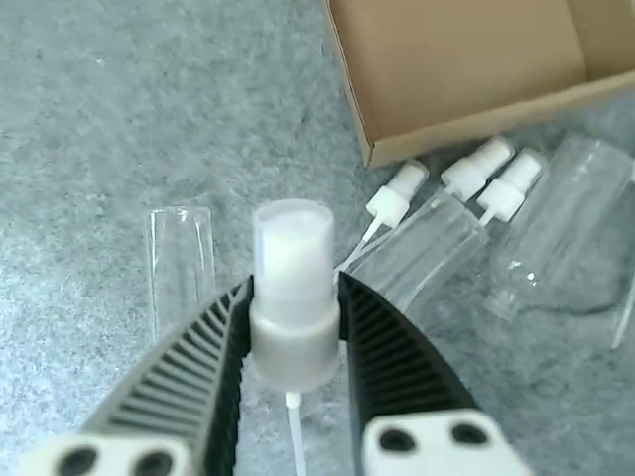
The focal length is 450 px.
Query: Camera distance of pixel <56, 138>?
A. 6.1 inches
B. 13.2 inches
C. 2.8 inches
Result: B.
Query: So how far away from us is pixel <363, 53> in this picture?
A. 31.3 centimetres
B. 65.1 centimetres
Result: A.
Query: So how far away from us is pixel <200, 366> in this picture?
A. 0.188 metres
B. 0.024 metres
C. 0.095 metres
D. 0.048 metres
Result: C.
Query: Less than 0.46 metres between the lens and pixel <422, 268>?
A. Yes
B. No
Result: A.
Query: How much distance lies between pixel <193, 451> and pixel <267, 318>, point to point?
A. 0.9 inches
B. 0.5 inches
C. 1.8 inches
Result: C.
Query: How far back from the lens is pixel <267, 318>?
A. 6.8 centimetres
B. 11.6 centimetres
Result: B.
